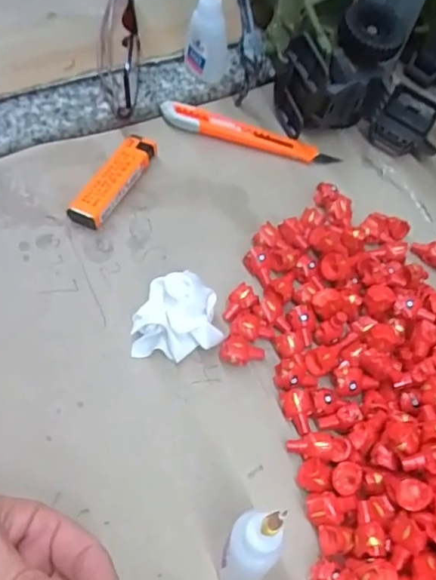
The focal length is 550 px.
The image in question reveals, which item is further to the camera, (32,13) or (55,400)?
(32,13)

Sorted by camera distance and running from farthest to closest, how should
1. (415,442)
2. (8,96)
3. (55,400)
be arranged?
(8,96) → (55,400) → (415,442)

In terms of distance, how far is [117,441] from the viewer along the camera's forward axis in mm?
303

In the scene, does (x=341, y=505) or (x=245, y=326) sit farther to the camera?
(x=245, y=326)

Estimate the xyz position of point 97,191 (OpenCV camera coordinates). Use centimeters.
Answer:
(-8.1, -6.6, 37.2)

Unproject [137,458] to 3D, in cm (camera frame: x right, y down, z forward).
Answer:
(-4.4, 9.2, 29.9)

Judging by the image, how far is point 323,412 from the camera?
311mm

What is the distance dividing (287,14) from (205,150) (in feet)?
0.377

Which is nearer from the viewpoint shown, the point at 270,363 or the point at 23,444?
the point at 23,444

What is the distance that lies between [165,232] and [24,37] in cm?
20.4

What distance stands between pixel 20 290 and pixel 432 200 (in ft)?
0.974

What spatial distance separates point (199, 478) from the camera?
0.297 metres

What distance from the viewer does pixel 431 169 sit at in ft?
1.383

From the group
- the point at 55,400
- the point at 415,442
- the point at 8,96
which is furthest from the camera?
the point at 8,96

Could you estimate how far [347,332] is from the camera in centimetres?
34.2

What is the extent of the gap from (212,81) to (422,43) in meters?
0.173

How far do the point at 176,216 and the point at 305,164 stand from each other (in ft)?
0.360

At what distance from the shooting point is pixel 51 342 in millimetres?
327

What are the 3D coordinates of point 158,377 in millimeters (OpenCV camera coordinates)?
(-35, 52, 323)

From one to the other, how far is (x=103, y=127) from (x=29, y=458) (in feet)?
0.805

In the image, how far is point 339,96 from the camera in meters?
0.388

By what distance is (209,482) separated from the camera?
11.68 inches

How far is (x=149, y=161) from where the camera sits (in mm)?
400
